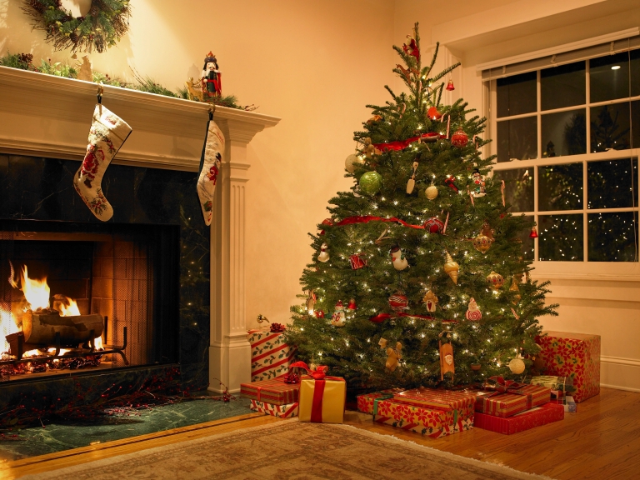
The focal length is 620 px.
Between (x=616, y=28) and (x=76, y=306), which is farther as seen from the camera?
(x=616, y=28)

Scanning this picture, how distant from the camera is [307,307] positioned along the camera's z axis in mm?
3814

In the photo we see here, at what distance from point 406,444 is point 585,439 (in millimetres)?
880

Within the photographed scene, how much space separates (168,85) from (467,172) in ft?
6.40

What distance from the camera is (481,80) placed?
512 cm

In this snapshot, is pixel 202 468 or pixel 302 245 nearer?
pixel 202 468

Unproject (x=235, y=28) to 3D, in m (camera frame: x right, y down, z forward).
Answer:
(-0.59, -1.47, 4.36)

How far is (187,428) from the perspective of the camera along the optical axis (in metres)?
3.07

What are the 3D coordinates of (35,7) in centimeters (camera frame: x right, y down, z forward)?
(-154, -126, 339)

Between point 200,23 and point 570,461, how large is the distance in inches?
133

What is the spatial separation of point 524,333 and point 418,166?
45.7 inches

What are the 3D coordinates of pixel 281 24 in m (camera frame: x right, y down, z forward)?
(-0.29, -1.61, 4.66)

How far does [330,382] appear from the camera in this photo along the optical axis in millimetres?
3203

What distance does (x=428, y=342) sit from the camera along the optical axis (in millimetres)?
3285

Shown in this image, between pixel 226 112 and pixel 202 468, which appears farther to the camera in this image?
pixel 226 112

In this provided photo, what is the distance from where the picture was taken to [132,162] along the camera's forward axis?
3592mm

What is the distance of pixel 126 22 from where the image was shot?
3752 mm

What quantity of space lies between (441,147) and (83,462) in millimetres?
2339

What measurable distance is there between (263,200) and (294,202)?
0.98ft

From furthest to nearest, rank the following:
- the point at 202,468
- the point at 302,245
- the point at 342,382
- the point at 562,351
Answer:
the point at 302,245 > the point at 562,351 > the point at 342,382 > the point at 202,468

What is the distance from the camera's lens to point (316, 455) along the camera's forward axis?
8.75 ft

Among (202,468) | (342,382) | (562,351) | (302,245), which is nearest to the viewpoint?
(202,468)

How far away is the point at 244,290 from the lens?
13.1 ft
